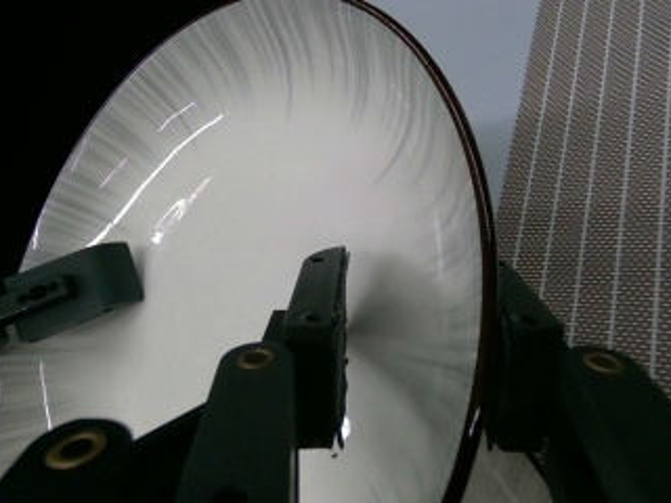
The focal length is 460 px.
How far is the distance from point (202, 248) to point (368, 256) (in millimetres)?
78

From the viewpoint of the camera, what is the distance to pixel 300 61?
0.490 ft

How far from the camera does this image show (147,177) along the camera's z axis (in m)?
0.192

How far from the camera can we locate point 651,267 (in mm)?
155

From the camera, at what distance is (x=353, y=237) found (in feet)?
0.439

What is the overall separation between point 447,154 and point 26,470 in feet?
0.273

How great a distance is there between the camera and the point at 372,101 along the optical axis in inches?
4.85

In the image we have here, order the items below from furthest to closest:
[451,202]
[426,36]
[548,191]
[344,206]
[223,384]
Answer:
1. [426,36]
2. [548,191]
3. [344,206]
4. [451,202]
5. [223,384]

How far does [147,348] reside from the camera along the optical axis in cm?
17.5

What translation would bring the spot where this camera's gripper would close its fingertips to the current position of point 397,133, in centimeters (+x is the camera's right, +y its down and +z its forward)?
(0.2, -3.6, 0.2)

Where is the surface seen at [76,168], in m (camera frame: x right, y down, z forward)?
(-0.115, -0.037, 0.207)

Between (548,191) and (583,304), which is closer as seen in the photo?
(583,304)

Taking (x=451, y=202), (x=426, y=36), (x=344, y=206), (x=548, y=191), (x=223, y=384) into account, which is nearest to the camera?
(x=223, y=384)

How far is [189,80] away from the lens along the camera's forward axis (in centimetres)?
17.9

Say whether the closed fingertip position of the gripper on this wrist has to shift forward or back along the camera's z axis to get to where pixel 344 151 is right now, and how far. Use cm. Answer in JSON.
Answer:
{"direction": "forward", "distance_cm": 2.7}

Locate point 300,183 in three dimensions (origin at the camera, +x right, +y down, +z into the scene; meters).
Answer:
(-0.012, -0.023, 0.157)

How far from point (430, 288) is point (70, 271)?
0.460 ft

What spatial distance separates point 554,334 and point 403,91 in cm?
6.5

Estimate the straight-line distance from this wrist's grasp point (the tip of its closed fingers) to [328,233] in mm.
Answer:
37

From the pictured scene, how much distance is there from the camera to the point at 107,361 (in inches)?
7.08

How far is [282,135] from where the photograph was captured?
16.3 centimetres

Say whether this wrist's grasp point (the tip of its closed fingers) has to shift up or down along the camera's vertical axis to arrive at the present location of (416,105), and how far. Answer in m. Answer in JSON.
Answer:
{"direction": "up", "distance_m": 0.039}

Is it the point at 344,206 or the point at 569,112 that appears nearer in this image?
the point at 344,206

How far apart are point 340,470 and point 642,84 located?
0.648 ft

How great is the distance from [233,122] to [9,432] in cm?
14.6

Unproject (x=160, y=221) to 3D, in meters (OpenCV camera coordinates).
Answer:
(-0.070, -0.012, 0.187)

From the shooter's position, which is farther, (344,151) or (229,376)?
(344,151)
